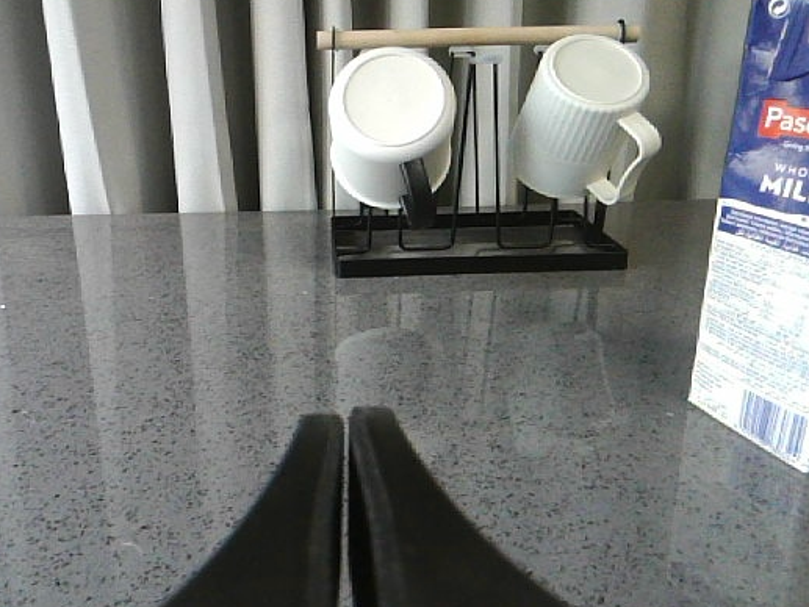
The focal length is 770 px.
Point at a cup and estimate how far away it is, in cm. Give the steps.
Position in the image: (578, 121)
Endpoints: (562, 197), (623, 45)
Size in pixels = √((623 - 562)² + (197 - 45)²) = 164 px
Real size ≈ 11.7 cm
Depth = focal length × real size / size in pixels = 770 × 11.7 / 164 = 54.9 cm
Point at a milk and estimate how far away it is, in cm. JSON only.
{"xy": [776, 373], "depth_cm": 34.6}
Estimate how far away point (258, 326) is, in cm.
49.4
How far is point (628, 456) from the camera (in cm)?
35.0
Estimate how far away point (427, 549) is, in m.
0.07
